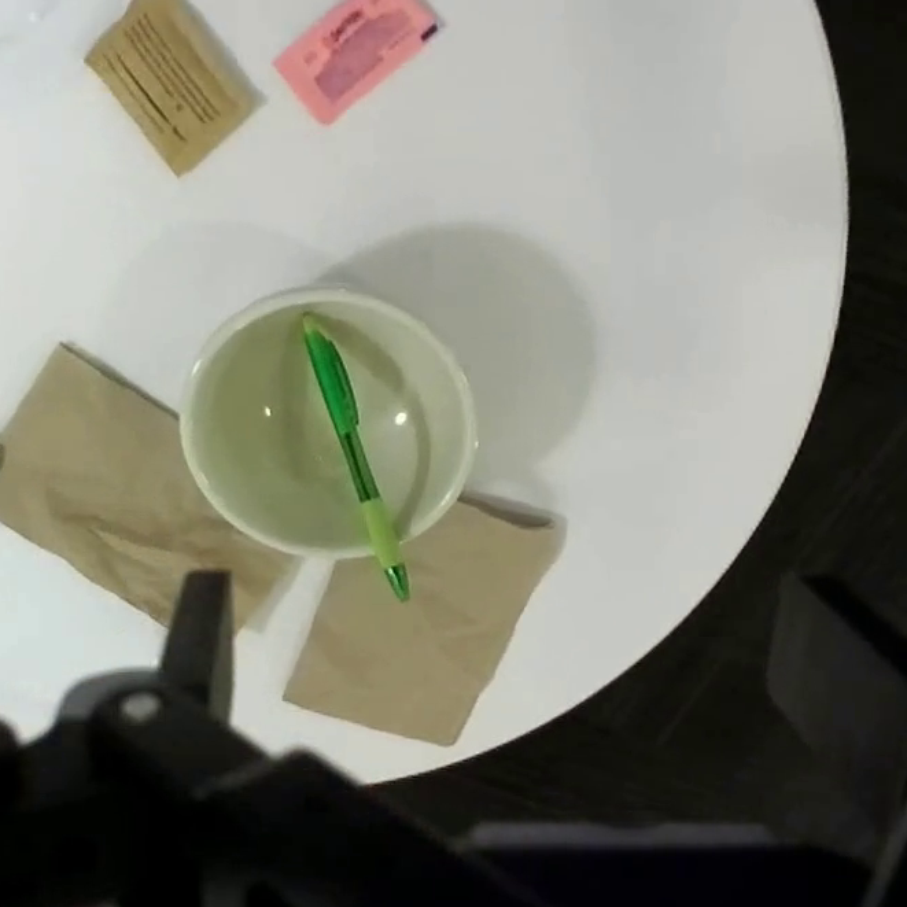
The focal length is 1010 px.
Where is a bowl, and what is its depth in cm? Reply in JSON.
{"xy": [257, 430], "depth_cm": 49.4}
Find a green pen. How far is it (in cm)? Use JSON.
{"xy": [324, 354], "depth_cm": 47.3}
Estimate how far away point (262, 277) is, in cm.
47.4
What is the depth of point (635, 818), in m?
1.74
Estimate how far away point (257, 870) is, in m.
0.09
